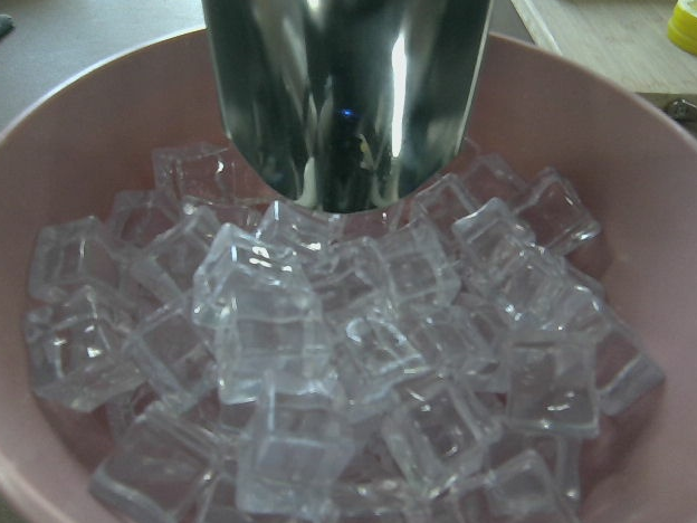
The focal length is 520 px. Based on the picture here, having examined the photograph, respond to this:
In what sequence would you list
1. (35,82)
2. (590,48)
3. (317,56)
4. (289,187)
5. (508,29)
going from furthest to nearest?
(508,29) → (590,48) → (35,82) → (289,187) → (317,56)

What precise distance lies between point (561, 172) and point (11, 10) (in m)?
0.431

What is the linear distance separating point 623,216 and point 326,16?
0.173 m

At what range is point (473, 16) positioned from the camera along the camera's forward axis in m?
0.109

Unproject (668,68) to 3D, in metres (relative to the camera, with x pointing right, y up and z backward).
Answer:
(0.215, 0.130, -0.348)

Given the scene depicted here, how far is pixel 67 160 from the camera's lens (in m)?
0.196

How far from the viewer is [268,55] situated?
110 mm

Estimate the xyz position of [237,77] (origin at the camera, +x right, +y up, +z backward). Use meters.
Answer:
(-0.026, 0.042, -0.120)

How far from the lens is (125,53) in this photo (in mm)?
203

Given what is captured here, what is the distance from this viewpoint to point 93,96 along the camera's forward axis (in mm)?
199

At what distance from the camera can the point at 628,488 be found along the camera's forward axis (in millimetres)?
130

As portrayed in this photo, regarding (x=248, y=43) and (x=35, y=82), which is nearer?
(x=248, y=43)

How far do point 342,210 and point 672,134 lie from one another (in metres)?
0.152

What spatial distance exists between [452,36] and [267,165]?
0.176ft

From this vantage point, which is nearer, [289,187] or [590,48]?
[289,187]

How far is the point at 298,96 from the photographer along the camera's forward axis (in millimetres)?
114

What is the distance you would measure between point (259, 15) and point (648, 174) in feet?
0.589

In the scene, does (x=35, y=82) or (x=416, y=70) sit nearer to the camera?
(x=416, y=70)

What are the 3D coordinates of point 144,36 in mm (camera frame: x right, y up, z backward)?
(-151, 167, -385)

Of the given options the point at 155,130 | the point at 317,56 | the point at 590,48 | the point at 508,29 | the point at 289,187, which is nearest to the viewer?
the point at 317,56

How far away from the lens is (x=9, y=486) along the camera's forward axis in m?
0.102

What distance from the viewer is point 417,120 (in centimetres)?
12.0

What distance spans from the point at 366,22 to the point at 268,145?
41mm
